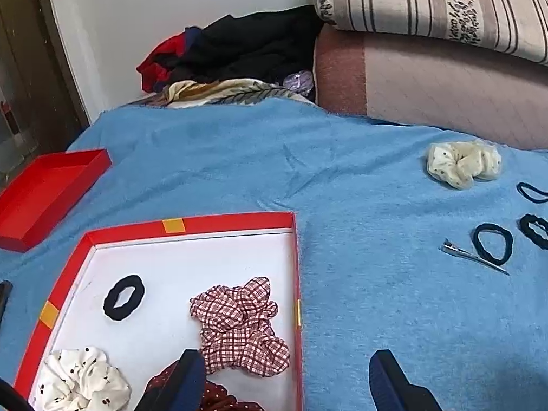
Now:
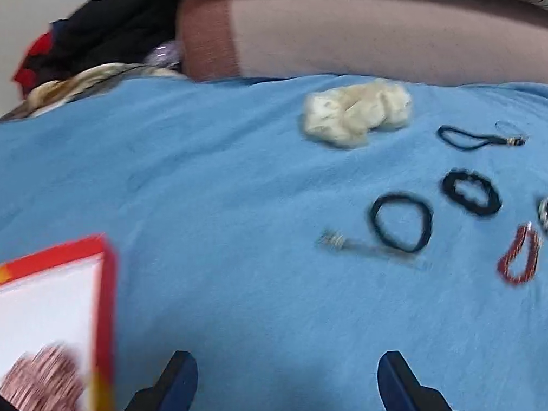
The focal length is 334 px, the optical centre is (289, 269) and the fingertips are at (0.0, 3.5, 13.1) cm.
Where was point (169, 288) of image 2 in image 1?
[335, 262]
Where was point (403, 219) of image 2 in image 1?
[493, 242]
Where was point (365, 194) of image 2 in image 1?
[470, 222]
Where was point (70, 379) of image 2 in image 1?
[255, 316]
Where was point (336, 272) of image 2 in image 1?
[452, 269]
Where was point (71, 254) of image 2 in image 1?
[258, 222]
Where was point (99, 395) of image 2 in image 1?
[296, 321]
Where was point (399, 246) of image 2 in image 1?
[490, 259]
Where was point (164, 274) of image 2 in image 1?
[331, 252]
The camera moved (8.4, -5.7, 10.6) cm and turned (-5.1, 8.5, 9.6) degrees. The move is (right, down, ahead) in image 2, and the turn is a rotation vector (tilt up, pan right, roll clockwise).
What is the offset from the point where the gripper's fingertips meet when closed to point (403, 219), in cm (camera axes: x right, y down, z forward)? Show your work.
Match in image 1: (493, 242)
Lens distortion: too large to triangulate
Depth by eye ≈ 25.3 cm
Right of the camera ≈ 9.1 cm
Down from the camera ≈ -4.0 cm
From the fingertips = (right, down, depth) - fingertips = (9.1, -4.0, 25.3) - (0.0, 3.5, 13.1) = (9.1, -7.5, 12.2) cm
If I closed now, would that point be between the fingertips? no
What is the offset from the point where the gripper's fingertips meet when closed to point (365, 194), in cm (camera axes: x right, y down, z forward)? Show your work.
Match in image 1: (470, 222)
Lens distortion: too large to triangulate
Depth by eye ≈ 27.4 cm
Right of the camera ≈ 6.4 cm
Down from the camera ≈ -6.4 cm
From the fingertips = (right, down, depth) - fingertips = (6.4, -6.4, 27.4) - (0.0, 3.5, 13.1) = (6.4, -9.9, 14.3) cm
If I closed now, would that point be between the fingertips? no
